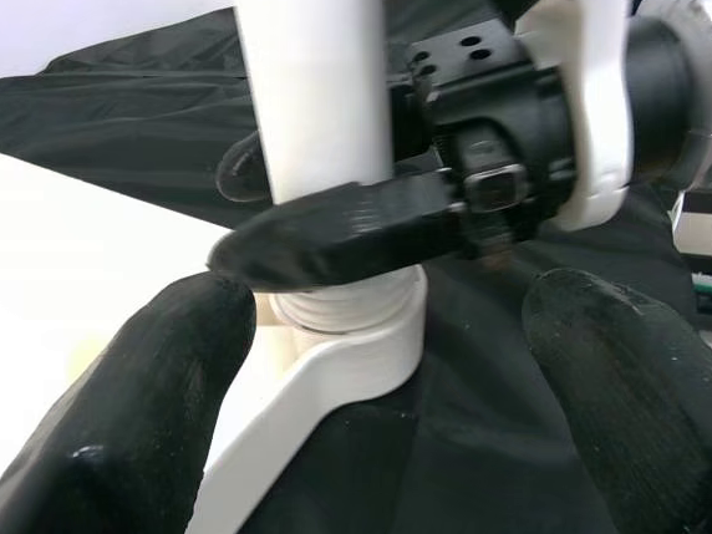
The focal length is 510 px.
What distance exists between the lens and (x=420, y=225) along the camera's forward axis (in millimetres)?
123

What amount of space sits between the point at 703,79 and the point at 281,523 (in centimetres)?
17.6

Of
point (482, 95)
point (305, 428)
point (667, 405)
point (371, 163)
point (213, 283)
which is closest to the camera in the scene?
point (667, 405)

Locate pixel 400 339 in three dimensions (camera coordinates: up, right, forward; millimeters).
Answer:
(-27, 17, 190)

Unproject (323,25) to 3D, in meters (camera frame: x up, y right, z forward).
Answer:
(0.061, -0.008, 0.126)

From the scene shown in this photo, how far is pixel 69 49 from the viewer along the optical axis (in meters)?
0.60

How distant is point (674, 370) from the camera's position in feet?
0.21

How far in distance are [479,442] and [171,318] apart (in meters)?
0.14

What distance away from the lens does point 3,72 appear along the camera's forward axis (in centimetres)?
53.5

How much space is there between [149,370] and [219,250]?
8.4 centimetres

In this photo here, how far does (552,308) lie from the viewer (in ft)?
0.29

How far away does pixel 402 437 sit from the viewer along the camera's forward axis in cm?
18.6

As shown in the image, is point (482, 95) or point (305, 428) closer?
point (482, 95)

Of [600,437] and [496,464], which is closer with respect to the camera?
[600,437]

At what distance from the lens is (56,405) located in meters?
0.06

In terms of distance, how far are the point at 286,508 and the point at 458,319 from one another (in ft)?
0.36

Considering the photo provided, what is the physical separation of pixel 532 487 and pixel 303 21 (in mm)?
155

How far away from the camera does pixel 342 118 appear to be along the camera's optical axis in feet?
0.45

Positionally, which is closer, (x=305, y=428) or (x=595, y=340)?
(x=595, y=340)

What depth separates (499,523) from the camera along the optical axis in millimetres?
157

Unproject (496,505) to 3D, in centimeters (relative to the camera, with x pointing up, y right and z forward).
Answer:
(-7.6, 4.4, 16.2)

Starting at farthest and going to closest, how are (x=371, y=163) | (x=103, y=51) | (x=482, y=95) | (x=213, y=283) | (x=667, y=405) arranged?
(x=103, y=51), (x=371, y=163), (x=482, y=95), (x=213, y=283), (x=667, y=405)

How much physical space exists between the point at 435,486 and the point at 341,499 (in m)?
0.03
